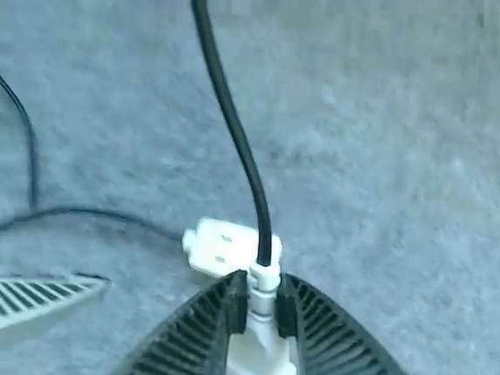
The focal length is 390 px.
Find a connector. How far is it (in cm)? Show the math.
Location: (222, 248)
Edges: (213, 276), (224, 222)
Apparent size = √((224 - 213)² + (276 - 222)²) = 55 px
Real size ≈ 3.1 cm
Depth = focal length × real size / apparent size = 390 × 3.1 / 55 = 22.0 cm
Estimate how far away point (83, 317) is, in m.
0.236
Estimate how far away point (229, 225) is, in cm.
22.3
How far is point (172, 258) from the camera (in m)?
0.239
